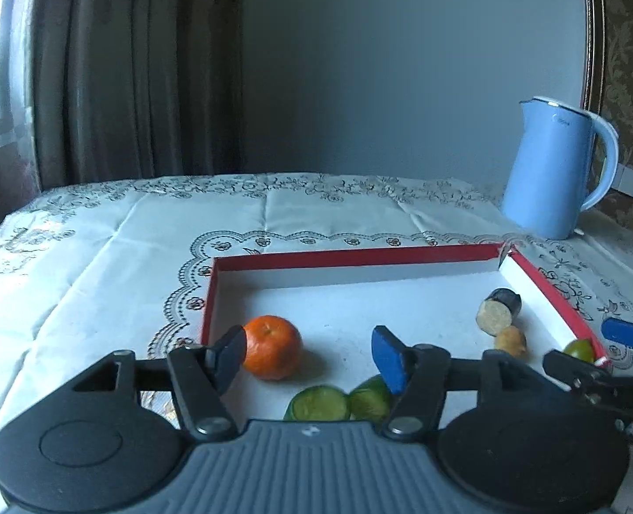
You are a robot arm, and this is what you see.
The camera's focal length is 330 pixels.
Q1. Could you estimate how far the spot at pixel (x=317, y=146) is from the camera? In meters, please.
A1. 1.195 meters

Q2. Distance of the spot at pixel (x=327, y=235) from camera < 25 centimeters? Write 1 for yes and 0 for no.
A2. 0

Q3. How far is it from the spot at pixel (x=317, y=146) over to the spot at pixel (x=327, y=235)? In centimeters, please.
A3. 88.3 centimeters

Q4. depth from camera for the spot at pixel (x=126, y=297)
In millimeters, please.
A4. 269 millimeters

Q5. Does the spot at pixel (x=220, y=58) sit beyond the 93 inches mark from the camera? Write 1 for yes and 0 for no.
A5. 0

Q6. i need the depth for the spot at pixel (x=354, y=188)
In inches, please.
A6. 22.0 inches

